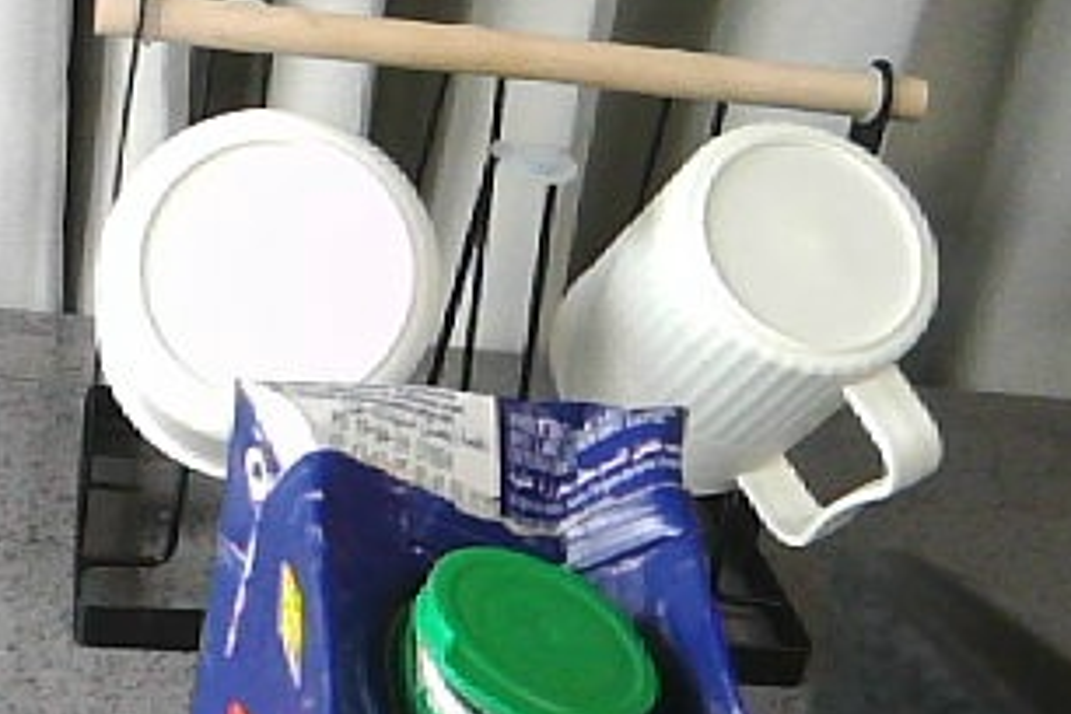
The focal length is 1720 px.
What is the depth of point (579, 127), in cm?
68.1
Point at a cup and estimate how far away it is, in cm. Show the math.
Pixel: (761, 299)
Opposite edges: (642, 217), (938, 440)
Apparent size = √((938 − 642)² + (440 − 217)²) = 371 px
True size ≈ 9.6 cm
Distance from the camera = focal length × true size ÷ apparent size = 1720 × 9.6 ÷ 371 = 44.5 cm
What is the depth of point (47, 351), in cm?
65.8
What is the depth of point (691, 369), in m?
0.463
